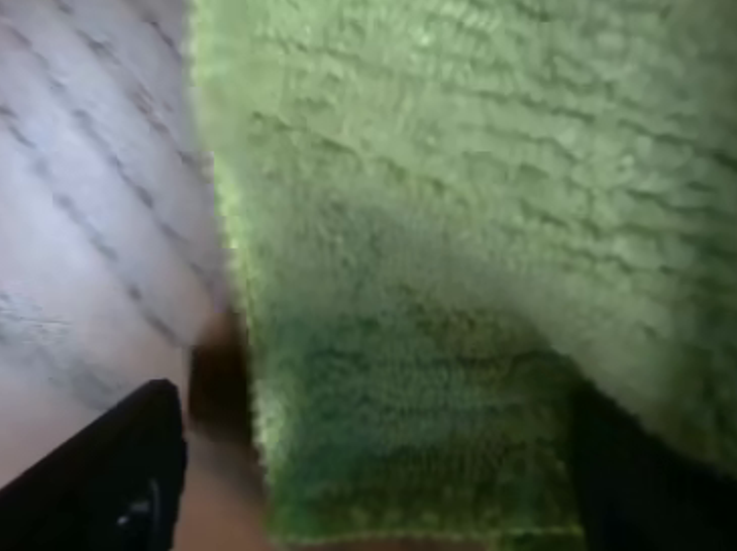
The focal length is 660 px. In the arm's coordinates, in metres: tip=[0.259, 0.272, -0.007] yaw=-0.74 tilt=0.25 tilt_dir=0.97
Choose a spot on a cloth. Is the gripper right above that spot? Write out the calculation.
Cloth: at (598, 132)
Where the gripper would land: (369, 417)
Gap right in the image: about 0.027 m
Gap up in the image: about 0.044 m
Image right, in the arm's axes = (cos(yaw), sin(yaw)) = (cos(-0.74), sin(-0.74)) = (0.738, -0.674)
Image up, in the arm's axes = (-sin(yaw), cos(yaw)) = (0.674, 0.738)
Move = gap right * image right + gap up * image up = 0.027 * (0.738, -0.674) + 0.044 * (0.674, 0.738) = (0.050, 0.014) m
New position = tip + move = (0.259, 0.272) + (0.050, 0.014) = (0.309, 0.286) m
Distance to move = sqrt(0.050^2 + 0.014^2) = 0.052 m
Lined up (within 0.02 m)? 0.052 >= 0.02, so no
